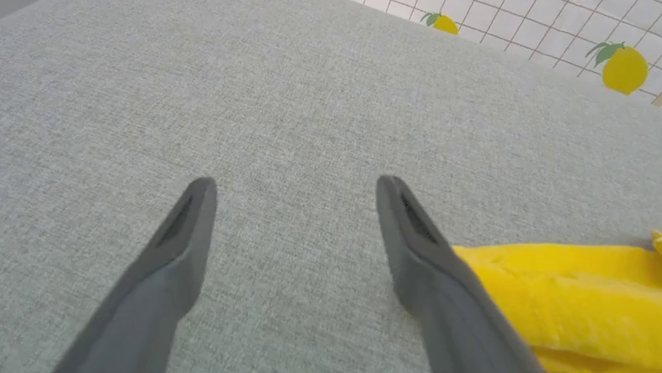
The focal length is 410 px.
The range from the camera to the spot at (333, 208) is 19 cm.
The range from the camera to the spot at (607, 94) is 35 cm.
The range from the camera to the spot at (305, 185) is 19 cm.
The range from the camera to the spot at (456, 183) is 22 cm.
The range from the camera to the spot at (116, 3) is 27 cm.
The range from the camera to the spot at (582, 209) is 23 cm.
